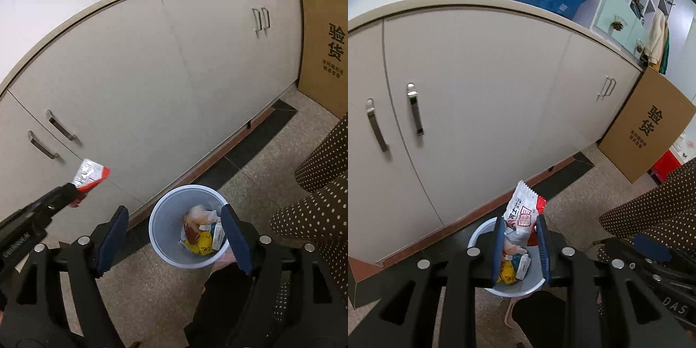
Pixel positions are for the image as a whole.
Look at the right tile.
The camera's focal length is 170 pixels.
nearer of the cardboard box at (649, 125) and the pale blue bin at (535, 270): The pale blue bin.
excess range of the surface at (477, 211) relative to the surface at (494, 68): 45.1 cm.
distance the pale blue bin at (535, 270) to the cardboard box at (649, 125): 112.3 cm.
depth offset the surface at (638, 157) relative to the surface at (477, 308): 52.8 cm.
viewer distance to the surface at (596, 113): 75.7 cm.
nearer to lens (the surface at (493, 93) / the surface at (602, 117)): The surface at (493, 93).
